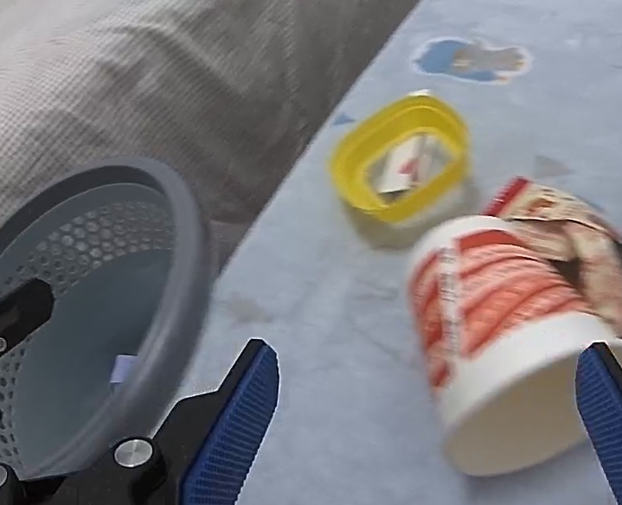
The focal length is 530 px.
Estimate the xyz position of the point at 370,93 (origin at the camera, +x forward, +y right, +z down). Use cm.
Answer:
(35.9, 4.0, -11.1)

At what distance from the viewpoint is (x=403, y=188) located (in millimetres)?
272

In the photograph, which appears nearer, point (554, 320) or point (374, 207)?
point (554, 320)

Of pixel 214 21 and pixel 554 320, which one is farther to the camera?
pixel 214 21

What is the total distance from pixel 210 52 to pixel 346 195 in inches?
14.81

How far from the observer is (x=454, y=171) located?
0.249 metres

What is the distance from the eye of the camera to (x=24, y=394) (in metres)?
0.414

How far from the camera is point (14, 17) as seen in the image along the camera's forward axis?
0.755 m

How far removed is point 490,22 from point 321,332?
0.282 meters

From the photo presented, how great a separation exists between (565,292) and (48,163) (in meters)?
0.463

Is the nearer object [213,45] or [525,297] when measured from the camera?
[525,297]

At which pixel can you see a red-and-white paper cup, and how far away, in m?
(496,335), 0.152 m

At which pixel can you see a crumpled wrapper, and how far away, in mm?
[600, 248], 183 mm

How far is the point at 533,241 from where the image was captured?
22.3 cm

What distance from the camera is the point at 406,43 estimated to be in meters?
0.389

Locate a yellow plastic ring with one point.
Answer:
(397,162)

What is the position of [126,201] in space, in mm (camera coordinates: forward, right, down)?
(406, -149, -38)

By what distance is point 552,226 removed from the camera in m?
0.218

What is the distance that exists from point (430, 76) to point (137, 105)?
1.038ft

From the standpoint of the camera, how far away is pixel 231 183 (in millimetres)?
648
